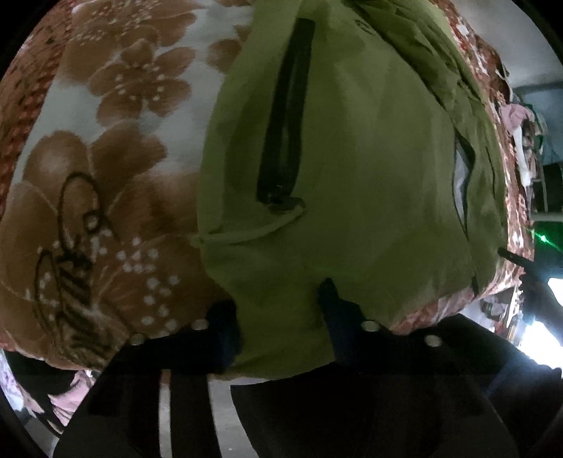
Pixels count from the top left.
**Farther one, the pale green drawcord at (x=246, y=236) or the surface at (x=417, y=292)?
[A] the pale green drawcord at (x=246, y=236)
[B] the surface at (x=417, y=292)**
[B]

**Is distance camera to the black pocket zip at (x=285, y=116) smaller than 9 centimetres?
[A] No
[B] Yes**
[A]

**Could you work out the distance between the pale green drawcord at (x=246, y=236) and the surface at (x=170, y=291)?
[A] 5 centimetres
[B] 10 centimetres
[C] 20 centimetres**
[A]

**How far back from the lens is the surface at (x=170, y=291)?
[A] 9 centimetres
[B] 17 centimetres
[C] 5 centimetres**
[A]

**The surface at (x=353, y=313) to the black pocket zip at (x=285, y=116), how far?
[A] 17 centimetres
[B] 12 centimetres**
[B]

